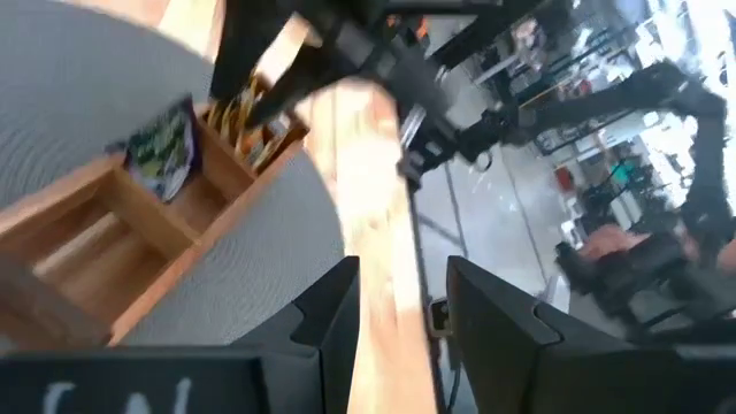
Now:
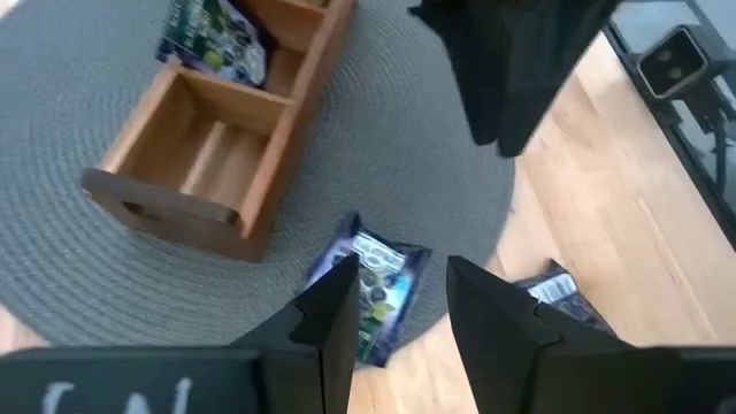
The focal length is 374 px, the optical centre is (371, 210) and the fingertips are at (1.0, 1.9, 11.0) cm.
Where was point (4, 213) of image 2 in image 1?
out of view
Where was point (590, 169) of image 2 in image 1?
[383, 373]
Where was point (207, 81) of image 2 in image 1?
[130, 184]
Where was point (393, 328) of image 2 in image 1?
out of view
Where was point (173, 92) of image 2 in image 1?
[94, 183]
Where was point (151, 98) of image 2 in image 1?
[73, 183]
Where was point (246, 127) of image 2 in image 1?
[135, 229]
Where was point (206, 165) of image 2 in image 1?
[76, 252]
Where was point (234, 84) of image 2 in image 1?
[149, 192]
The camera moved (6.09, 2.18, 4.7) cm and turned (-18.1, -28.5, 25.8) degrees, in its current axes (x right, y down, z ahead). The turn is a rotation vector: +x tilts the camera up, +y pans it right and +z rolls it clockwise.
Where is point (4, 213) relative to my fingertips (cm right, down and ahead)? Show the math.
Match in image 1: out of view, so can't triangulate
Depth ≈ 20.7 cm
Right of the camera ≈ -20.6 cm
Down from the camera ≈ 0.2 cm
From the fingertips = (right, down, depth) - fingertips = (-20.6, 0.2, 20.7) - (1.0, 1.9, 11.0) = (-21.6, -1.7, 9.7) cm
Between the fingers? no
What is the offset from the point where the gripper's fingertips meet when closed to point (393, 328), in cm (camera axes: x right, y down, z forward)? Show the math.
Match in image 1: out of view, so can't triangulate
Depth ≈ 21.3 cm
Right of the camera = (x - centre x) · depth / focal length = (393 - 371) · 21.3 / 374 = 1.3 cm
Down from the camera = (y - centre y) · depth / focal length = (328 - 210) · 21.3 / 374 = 6.7 cm
From the fingertips = (right, down, depth) - fingertips = (1.3, 6.7, 21.3) - (1.0, 1.9, 11.0) = (0.3, 4.8, 10.3) cm
Between the fingers? no
